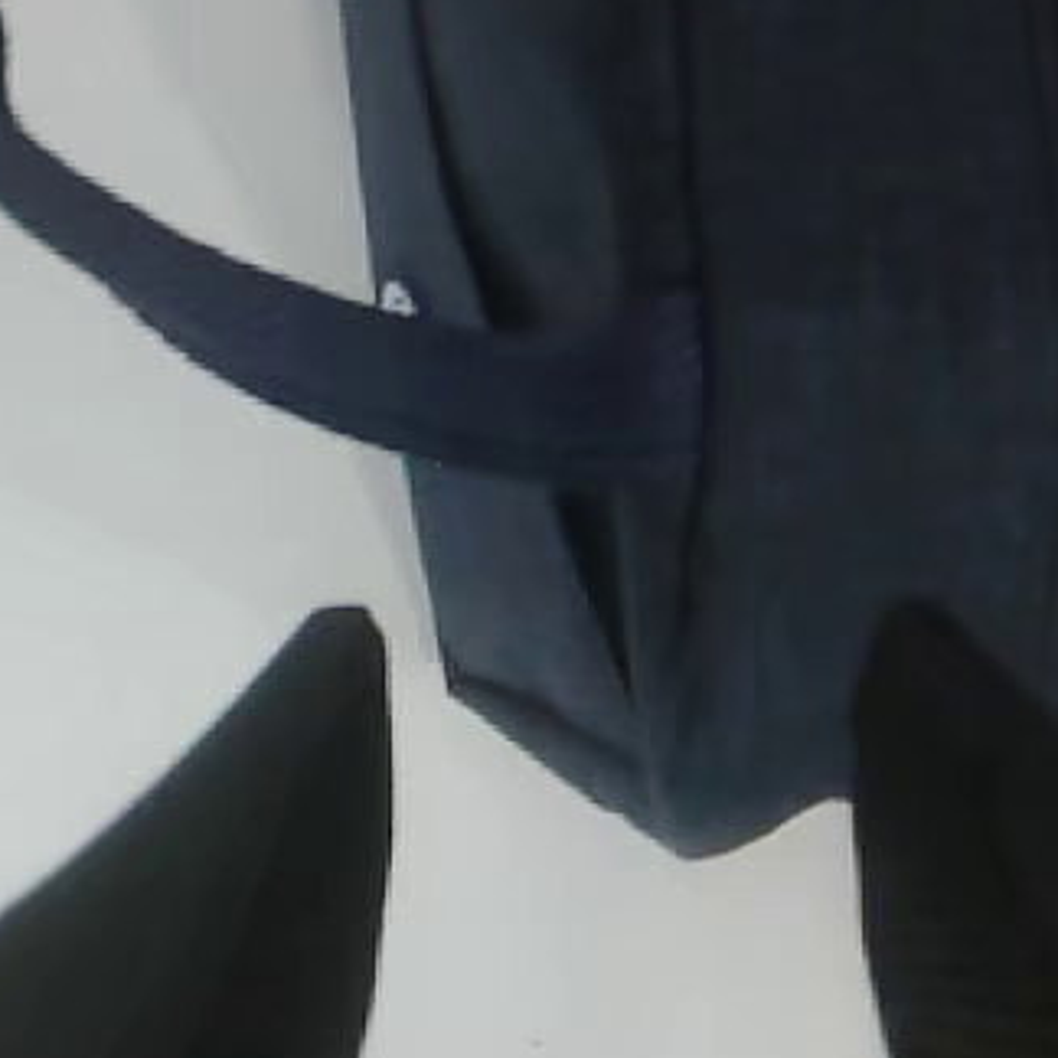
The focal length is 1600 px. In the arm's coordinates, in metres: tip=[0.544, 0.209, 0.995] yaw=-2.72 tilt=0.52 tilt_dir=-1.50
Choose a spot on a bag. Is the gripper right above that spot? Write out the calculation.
Bag: pixel (977, 138)
Where the gripper would land: (402, 563)
Offset right in the picture ≈ 0.053 m
Offset up in the picture ≈ 0.059 m
Picture right, in the arm's axes = (cos(yaw), sin(yaw)) = (cos(-2.72), sin(-2.72)) = (-0.912, -0.409)
Picture up, in the arm's axes = (-sin(yaw), cos(yaw)) = (0.409, -0.912)
Move = offset right * picture right + offset up * picture up = 0.053 * (-0.912, -0.409) + 0.059 * (0.409, -0.912) = (-0.024, -0.075) m
New position = tip + move = (0.544, 0.209) + (-0.024, -0.075) = (0.520, 0.134) m
Distance to move = sqrt((-0.024)^2 + (-0.075)^2) = 0.079 m
Lined up (within 0.02 m)? 0.079 >= 0.02, so no
